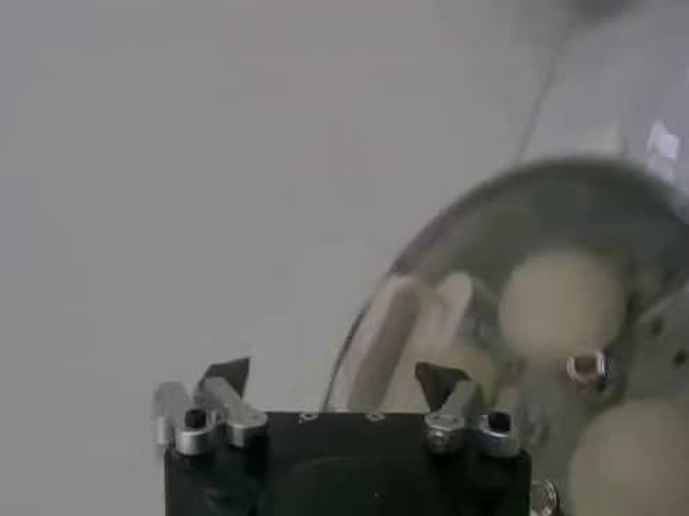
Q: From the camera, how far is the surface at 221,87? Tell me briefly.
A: About 0.517 m from the camera.
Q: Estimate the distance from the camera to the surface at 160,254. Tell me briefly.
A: Roughly 0.497 m.
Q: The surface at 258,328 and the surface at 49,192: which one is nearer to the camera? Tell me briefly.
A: The surface at 49,192 is closer.
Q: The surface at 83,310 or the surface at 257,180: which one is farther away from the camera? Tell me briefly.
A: The surface at 257,180 lies farther out.
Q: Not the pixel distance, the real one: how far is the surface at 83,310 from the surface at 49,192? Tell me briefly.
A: Around 0.129 m.
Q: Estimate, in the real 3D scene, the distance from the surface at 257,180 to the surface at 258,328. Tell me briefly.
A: About 0.176 m, straight-line.
